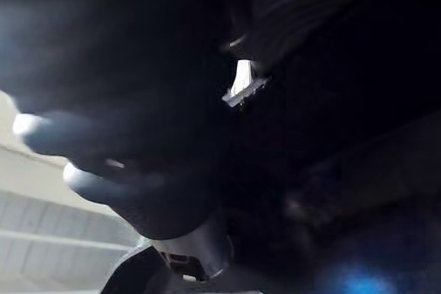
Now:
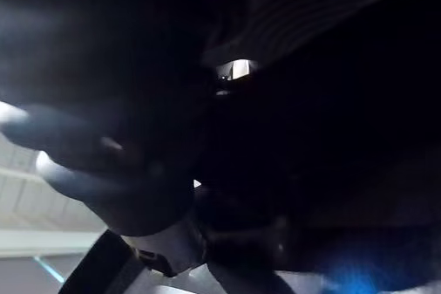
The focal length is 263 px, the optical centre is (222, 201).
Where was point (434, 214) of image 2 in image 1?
moved
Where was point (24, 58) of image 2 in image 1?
on the gripper
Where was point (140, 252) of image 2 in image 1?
on the gripper
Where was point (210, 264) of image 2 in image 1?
on the gripper
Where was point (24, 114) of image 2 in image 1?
on the gripper
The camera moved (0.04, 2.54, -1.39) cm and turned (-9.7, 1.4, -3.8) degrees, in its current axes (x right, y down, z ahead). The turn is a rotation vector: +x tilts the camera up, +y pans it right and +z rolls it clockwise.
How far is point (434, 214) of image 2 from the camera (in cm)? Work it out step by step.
In image 1: it moved, so can't triangulate
Depth by eye ~ 8.0 cm
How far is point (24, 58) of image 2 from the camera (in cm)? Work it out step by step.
In image 1: it moves with the camera, so can't triangulate
Depth by eye ~ 3.8 cm
